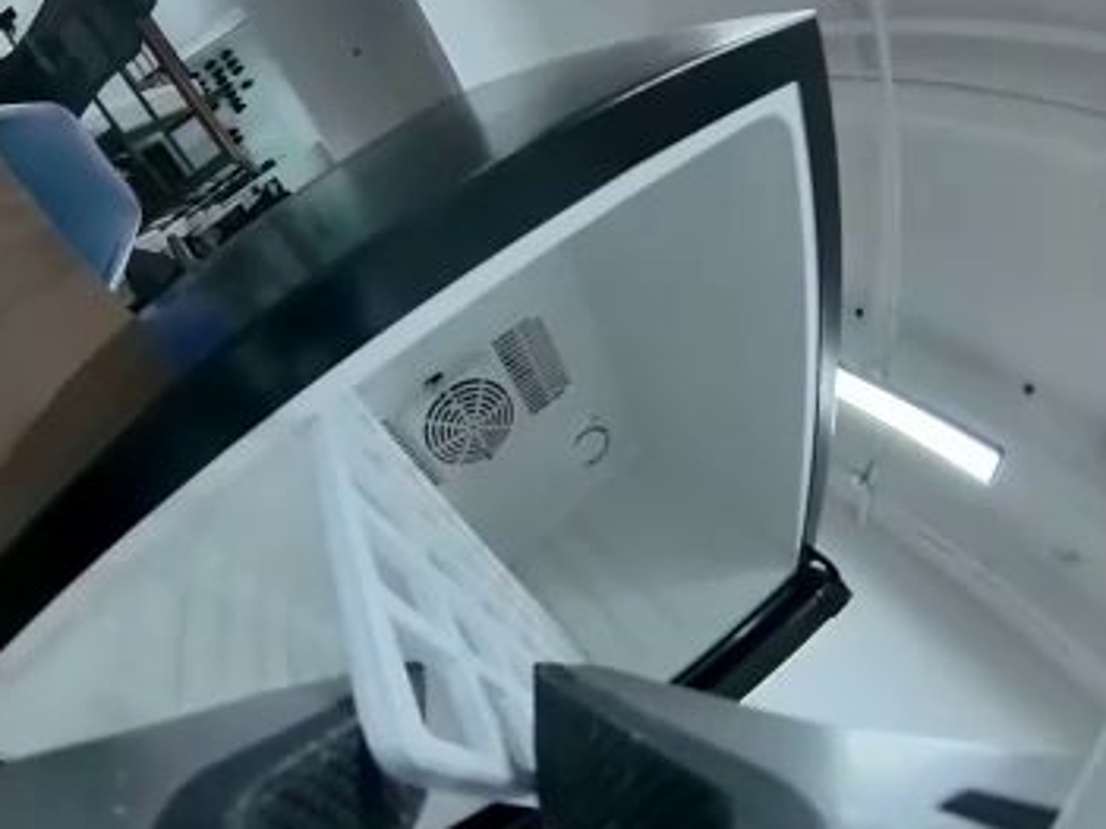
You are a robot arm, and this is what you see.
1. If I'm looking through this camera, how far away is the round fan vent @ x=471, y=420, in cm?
The round fan vent @ x=471, y=420 sits about 39 centimeters away.
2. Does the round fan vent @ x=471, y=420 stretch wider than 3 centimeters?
yep
